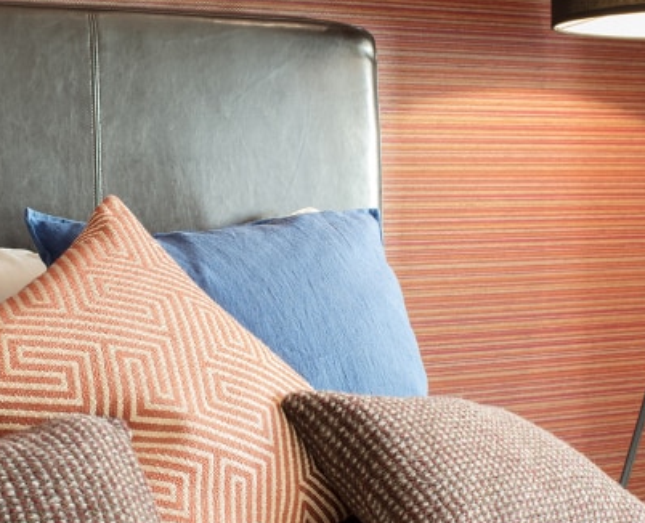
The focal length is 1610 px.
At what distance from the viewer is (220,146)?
271 cm

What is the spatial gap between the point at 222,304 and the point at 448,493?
0.46m

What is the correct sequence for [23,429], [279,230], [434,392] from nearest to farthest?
1. [23,429]
2. [279,230]
3. [434,392]

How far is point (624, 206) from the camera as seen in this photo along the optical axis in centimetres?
352

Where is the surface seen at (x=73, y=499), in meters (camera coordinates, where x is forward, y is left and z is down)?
(1.63, 0.25, 0.24)

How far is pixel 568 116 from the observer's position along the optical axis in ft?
11.2

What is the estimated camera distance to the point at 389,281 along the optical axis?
95.9 inches

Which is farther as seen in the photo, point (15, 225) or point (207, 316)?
point (15, 225)

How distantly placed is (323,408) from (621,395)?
166 cm

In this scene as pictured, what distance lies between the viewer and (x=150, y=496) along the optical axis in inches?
68.6

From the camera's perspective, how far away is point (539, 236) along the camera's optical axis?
3371mm

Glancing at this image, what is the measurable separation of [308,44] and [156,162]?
1.24ft

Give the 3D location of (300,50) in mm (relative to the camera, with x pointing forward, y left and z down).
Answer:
(2811, 38, -368)

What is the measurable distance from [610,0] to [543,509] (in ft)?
3.66

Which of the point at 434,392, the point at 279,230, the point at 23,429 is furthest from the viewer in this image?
the point at 434,392

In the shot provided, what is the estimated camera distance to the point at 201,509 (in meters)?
1.84

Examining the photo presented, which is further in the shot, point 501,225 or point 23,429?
point 501,225

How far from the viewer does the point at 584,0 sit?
2797 mm

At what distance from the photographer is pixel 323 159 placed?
2808mm

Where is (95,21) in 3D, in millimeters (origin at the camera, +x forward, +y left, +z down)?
(2604, 368, -389)

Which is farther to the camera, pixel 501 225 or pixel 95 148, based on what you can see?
pixel 501 225

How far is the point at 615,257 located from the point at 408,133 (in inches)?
24.8

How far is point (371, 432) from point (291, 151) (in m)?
0.91
